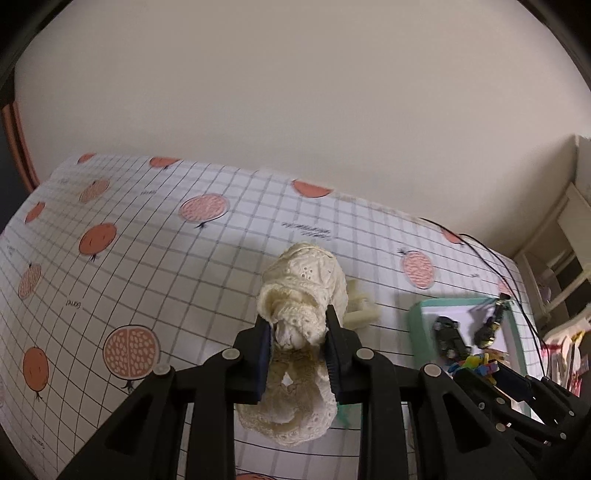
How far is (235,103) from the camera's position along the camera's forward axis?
0.342 m

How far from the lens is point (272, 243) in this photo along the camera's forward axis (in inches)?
11.11

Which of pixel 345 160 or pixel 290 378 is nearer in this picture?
pixel 290 378

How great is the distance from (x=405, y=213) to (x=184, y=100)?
0.482 m

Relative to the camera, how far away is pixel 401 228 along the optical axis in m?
0.345

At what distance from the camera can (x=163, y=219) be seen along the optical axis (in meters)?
0.276

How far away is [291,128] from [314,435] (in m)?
0.427

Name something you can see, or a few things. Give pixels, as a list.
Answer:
- cream lace scrunchie [307,292]

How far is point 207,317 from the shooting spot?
0.686ft

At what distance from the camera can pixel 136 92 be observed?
0.316 metres

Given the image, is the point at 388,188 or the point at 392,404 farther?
the point at 388,188

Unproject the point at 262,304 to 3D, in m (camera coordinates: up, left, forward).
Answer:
(-0.023, 0.015, 0.101)

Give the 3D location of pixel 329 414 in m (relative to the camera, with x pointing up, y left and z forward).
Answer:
(-0.079, -0.017, 0.090)

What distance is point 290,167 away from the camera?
1.401 feet

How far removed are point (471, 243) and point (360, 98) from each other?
357 mm

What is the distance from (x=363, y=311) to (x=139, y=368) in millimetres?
227

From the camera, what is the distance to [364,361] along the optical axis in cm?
7.1

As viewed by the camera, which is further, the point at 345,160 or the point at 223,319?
the point at 345,160
